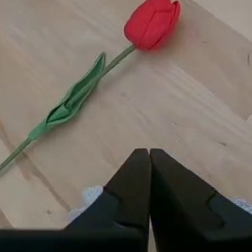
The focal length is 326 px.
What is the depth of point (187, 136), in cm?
24.1
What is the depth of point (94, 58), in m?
0.278
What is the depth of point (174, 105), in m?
0.249
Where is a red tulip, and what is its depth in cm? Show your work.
Location: (151, 21)
Endpoints: (133, 45), (173, 0)
Size in pixels = √((173 - 133)² + (45 - 0)²) = 60 px
Actual size ≈ 4.5 cm
Depth = focal length × actual size / size in pixels = 326 × 4.5 / 60 = 24.4 cm
